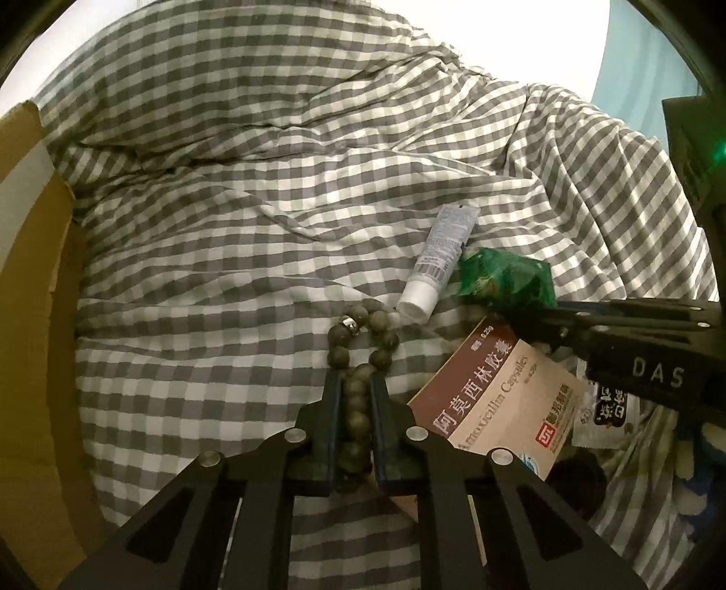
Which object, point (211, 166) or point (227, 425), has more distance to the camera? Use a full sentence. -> In terms of distance to the camera, between point (211, 166) and point (227, 425) the larger belongs to point (211, 166).
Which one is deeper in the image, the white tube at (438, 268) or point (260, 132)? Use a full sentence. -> Seen from the camera, of point (260, 132) and the white tube at (438, 268) the further one is point (260, 132).
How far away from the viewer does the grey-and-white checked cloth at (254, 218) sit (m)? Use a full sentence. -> The grey-and-white checked cloth at (254, 218) appears at a camera distance of 0.185 m.
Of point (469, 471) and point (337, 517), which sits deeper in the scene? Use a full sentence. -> Measured from the camera, the farther of point (469, 471) and point (337, 517) is point (337, 517).
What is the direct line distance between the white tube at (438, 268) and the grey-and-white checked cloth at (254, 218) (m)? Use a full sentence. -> As the crow flies, the white tube at (438, 268) to the grey-and-white checked cloth at (254, 218) is 0.130 m.
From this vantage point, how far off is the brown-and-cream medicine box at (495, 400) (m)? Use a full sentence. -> In this image, the depth of the brown-and-cream medicine box at (495, 400) is roughly 0.107 m.
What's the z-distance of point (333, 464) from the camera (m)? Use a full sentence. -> The z-distance from the camera to point (333, 464) is 0.072 m.
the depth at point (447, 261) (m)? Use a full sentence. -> Looking through the camera, point (447, 261) is about 0.163 m away.
